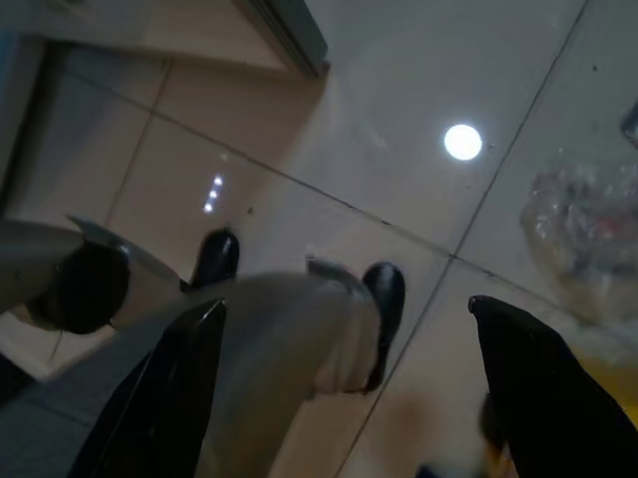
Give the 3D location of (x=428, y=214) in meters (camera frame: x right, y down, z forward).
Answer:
(0.163, -0.036, 0.640)

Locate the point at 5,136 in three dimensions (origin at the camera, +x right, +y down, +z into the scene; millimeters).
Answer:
(-629, -207, 845)

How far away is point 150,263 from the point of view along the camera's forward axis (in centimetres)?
43.0

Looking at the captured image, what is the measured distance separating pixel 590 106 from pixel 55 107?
0.938m

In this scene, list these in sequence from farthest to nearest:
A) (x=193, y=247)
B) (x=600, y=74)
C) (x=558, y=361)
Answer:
1. (x=193, y=247)
2. (x=600, y=74)
3. (x=558, y=361)

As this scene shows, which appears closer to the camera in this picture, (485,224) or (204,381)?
(204,381)

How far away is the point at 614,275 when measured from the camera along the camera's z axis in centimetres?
54.5

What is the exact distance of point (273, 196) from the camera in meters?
0.697

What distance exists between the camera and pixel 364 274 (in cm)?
65.8

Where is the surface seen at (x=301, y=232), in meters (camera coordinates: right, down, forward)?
(-0.029, -0.010, 0.688)

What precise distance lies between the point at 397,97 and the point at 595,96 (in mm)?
267

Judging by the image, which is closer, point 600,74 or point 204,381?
point 204,381

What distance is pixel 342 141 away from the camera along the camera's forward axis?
26.32 inches

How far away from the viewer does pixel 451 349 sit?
635 mm

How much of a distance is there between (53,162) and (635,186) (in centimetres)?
98.9

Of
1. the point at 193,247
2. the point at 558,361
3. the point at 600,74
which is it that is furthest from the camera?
the point at 193,247

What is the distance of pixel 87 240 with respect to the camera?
14.59 inches

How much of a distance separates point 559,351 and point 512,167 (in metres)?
0.588

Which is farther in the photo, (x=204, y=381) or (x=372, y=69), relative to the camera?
(x=372, y=69)

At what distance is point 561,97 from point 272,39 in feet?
1.335

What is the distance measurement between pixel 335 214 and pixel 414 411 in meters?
0.322

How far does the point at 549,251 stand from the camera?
0.594 m

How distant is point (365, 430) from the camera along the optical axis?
0.662 metres
